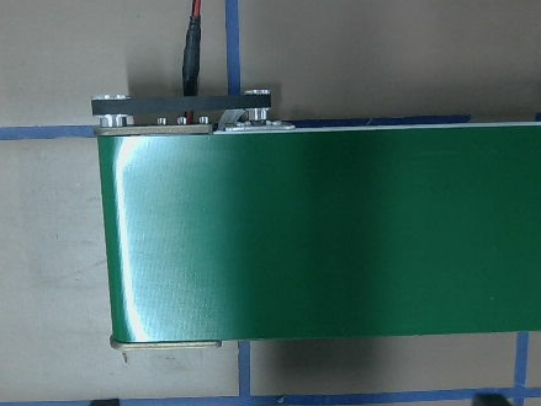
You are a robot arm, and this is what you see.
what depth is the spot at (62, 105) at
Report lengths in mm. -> Approximately 443 mm.
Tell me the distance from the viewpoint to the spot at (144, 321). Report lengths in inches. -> Looks like 15.8 in.
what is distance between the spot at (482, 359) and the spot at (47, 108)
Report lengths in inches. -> Roughly 16.5 in in a straight line.
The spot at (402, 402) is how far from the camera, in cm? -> It's roughly 50.7 cm from the lens.
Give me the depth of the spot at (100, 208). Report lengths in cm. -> I'd say 46.0 cm.
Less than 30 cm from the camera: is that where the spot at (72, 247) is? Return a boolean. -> false
